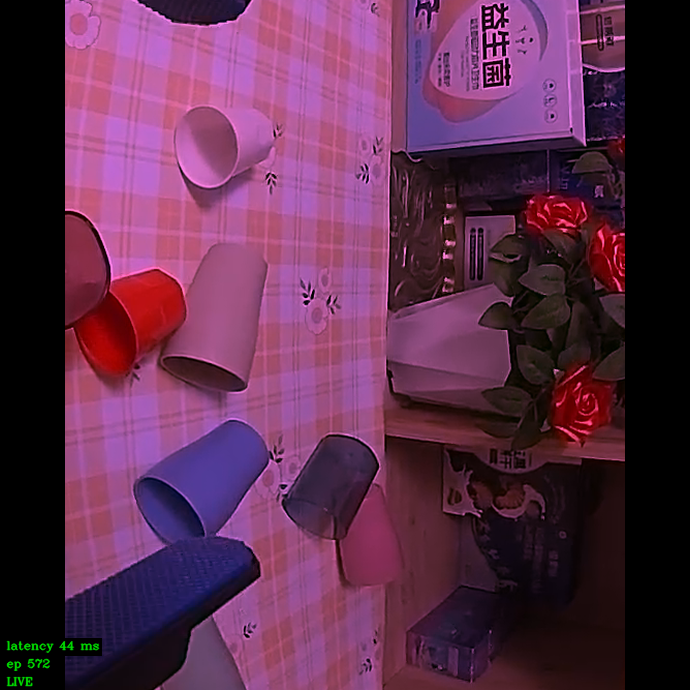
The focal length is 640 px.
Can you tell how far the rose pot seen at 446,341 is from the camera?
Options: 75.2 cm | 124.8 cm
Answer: 75.2 cm
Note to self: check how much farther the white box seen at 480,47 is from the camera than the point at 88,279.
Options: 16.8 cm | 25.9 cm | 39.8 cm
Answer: 39.8 cm
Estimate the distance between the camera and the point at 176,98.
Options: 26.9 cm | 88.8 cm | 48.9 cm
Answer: 48.9 cm
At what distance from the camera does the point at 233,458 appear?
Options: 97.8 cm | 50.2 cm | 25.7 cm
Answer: 50.2 cm
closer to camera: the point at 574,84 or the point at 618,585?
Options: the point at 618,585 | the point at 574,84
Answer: the point at 574,84
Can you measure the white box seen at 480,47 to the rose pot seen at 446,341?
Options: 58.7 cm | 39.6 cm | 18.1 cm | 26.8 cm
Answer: 39.6 cm
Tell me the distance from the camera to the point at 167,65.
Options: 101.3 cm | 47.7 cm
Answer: 47.7 cm
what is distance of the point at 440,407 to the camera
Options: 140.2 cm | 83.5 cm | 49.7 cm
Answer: 83.5 cm
